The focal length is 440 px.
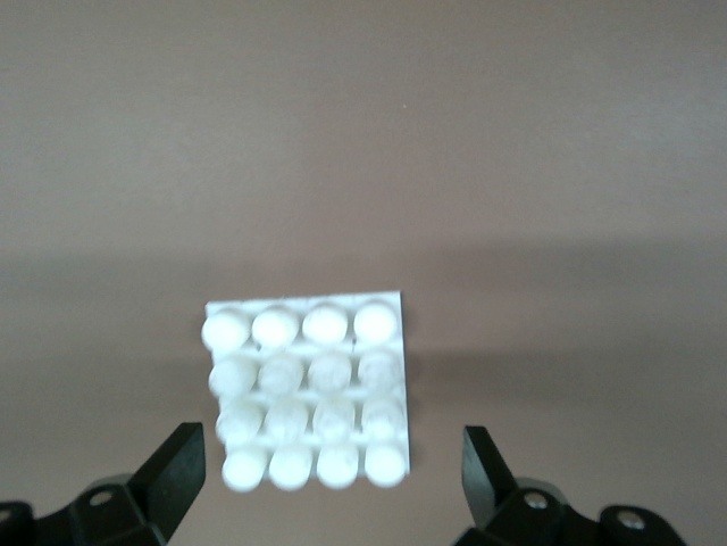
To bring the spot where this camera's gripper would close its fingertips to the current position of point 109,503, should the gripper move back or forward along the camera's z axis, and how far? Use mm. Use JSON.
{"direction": "back", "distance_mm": 60}

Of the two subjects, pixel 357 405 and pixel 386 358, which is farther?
pixel 357 405

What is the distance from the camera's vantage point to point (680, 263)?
273 millimetres

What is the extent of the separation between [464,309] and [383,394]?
7.7 centimetres

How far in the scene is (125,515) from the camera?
0.100 meters

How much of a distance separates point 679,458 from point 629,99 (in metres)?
0.238

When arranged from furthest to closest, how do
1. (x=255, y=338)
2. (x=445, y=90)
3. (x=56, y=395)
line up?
(x=56, y=395), (x=255, y=338), (x=445, y=90)

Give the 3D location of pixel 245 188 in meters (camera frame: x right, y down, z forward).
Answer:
(-0.076, -0.055, 0.278)

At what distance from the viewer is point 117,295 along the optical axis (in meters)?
0.295

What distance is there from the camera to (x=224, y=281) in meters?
0.291

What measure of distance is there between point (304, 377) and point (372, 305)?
72 millimetres

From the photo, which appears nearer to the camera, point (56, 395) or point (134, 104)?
point (134, 104)

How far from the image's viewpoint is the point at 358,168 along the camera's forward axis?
0.895 ft

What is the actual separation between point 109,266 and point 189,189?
3.04 inches

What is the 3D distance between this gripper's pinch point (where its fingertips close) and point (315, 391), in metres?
0.122

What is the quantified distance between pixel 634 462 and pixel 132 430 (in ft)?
1.152

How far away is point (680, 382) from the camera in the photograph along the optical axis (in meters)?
0.286

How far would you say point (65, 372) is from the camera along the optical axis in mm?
307

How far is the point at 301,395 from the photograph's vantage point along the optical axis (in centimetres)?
29.9

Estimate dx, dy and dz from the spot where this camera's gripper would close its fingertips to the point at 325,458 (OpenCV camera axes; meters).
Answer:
(-0.017, 0.064, 0.130)

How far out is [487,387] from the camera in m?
0.294

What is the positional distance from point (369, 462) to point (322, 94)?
0.777 feet

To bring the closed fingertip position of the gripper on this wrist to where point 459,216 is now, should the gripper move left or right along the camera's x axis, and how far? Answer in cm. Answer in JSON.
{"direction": "right", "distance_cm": 6.9}

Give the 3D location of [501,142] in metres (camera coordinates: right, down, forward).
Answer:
(0.082, -0.080, 0.266)

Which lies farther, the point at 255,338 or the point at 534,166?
the point at 255,338

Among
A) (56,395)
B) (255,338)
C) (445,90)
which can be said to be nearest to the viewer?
(445,90)

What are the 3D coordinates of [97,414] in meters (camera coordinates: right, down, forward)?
(-0.192, 0.100, 0.311)
